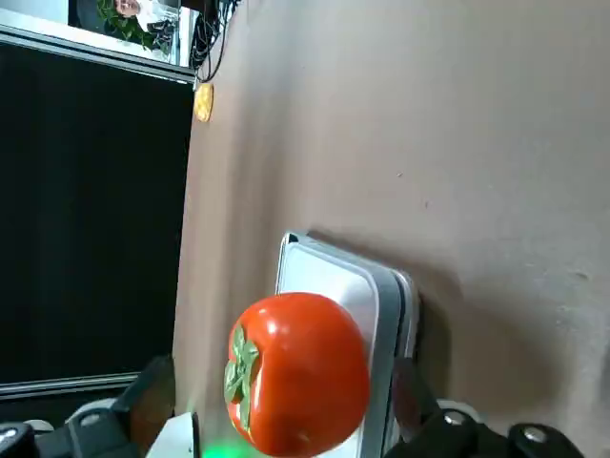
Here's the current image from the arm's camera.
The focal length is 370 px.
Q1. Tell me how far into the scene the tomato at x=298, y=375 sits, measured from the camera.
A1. 16.0 cm

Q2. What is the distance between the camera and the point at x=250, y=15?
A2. 63.7 cm

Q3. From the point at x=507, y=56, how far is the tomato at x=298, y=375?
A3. 17.5 cm

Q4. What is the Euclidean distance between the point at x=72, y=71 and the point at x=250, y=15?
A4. 84.5 cm

